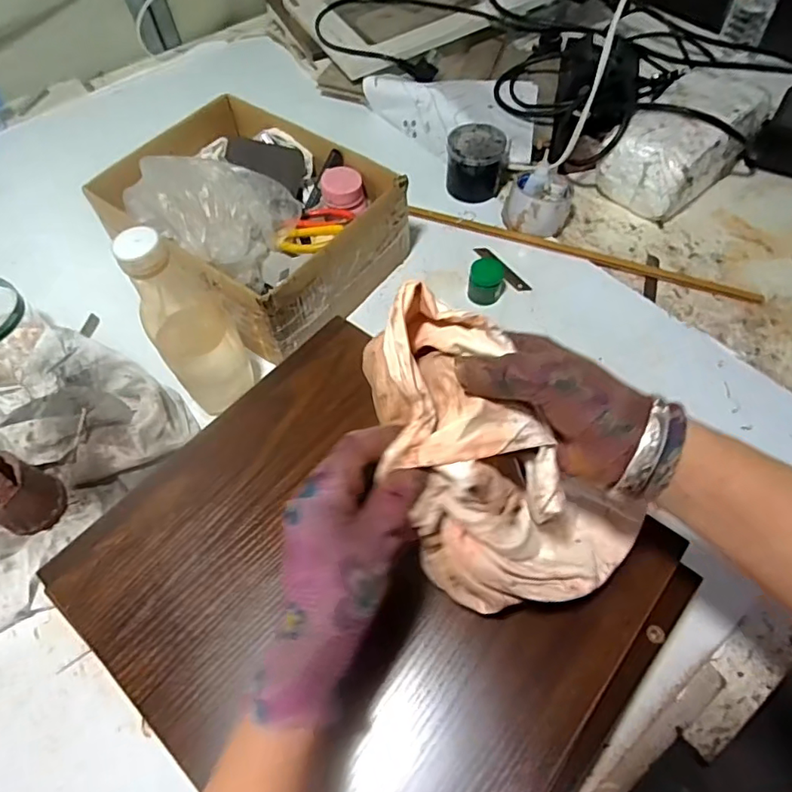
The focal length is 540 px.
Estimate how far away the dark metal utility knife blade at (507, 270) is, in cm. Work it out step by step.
Edge pixels: (477, 247), (526, 291)
Real size ≈ 8.9 cm
Apparent size = √((526 - 477)² + (291 - 247)²) = 66 px
Distance = focal length × real size / apparent size = 540 × 8.9 / 66 = 72.8 cm
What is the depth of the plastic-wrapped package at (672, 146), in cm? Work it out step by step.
Edge pixels: (733, 77), (632, 213)
Real size ≈ 24.4 cm
Apparent size = √((733 - 632)² + (213 - 77)²) = 169 px
Distance = focal length × real size / apparent size = 540 × 24.4 / 169 = 78.0 cm
